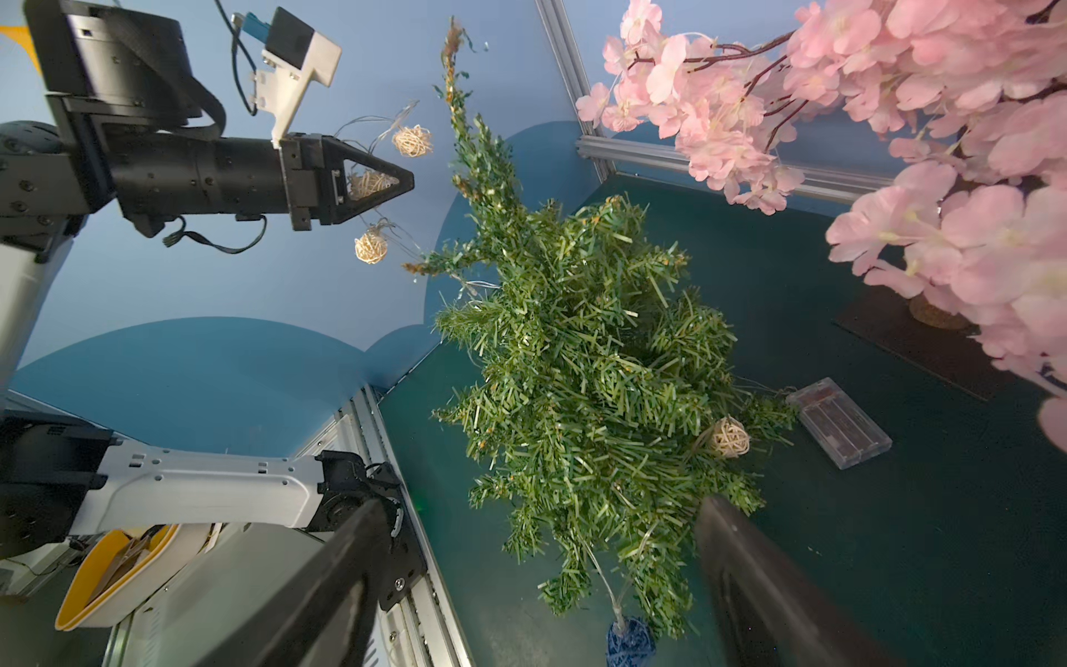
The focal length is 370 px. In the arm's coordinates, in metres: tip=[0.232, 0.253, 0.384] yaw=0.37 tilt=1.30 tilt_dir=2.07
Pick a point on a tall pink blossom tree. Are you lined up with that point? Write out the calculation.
Tall pink blossom tree: pixel (953, 70)
Spot straight below the gripper: below the picture
Gap right in the picture: about 0.237 m
Gap up in the picture: about 0.210 m
Picture right, in the arm's axes = (cos(yaw), sin(yaw)) = (cos(0.37), sin(0.37)) = (0.932, 0.362)
Picture up, in the arm's axes = (-sin(yaw), cos(yaw)) = (-0.362, 0.932)
Move = gap right * picture right + gap up * picture up = 0.237 * (0.932, 0.362) + 0.210 * (-0.362, 0.932) = (0.145, 0.282) m
Target = tip + move = (0.232, 0.253) + (0.145, 0.282) = (0.377, 0.535) m
Distance to move = sqrt(0.145^2 + 0.282^2) = 0.317 m
Lined up (within 0.02 m)? 0.317 >= 0.02, so no
